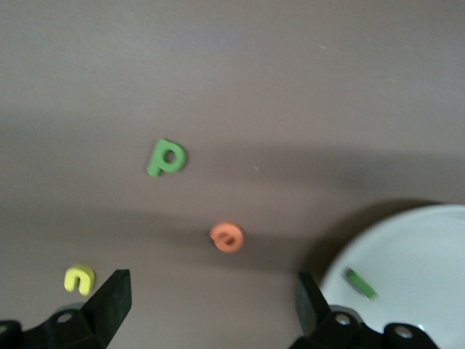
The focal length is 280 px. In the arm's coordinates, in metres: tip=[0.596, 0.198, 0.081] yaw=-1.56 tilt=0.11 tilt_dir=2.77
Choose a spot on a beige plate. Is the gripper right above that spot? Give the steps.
Beige plate: pixel (421, 246)
Where the gripper would land: (224, 226)
Gap right in the image ≈ 0.170 m
Gap up in the image ≈ -0.019 m
Image right, in the arm's axes = (cos(yaw), sin(yaw)) = (cos(-1.56), sin(-1.56)) = (0.011, -1.000)
Image up, in the arm's axes = (-sin(yaw), cos(yaw)) = (1.000, 0.011)
Move = gap right · image right + gap up · image up = 0.170 · (0.011, -1.000) + (-0.019) · (1.000, 0.011) = (-0.017, -0.170) m
Goal = tip + move = (0.596, 0.198) + (-0.017, -0.170) = (0.579, 0.028) m
Distance to move = √((-0.017)² + (-0.170)²) = 0.171 m
Lined up (within 0.02 m)? 0.171 ≥ 0.02, so no
